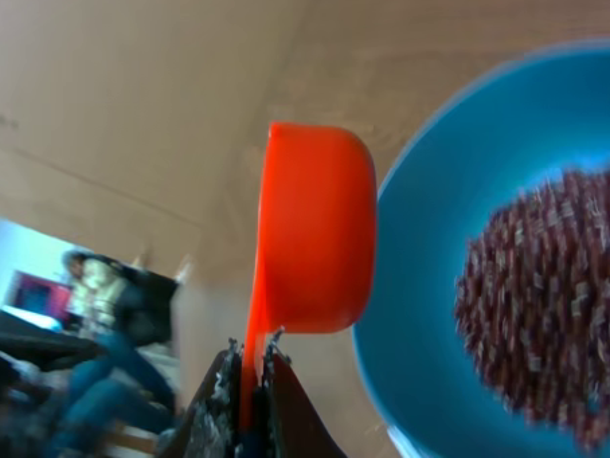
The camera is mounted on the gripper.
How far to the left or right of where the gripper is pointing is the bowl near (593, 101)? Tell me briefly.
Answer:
13.4 cm right, approximately.
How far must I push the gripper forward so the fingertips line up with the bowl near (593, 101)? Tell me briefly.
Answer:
About 10.8 cm.
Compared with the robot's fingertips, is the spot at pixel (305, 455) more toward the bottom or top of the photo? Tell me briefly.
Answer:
The spot at pixel (305, 455) is closer to the bottom edge than the robot's fingertips.
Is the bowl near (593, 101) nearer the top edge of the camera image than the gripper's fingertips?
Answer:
Yes.
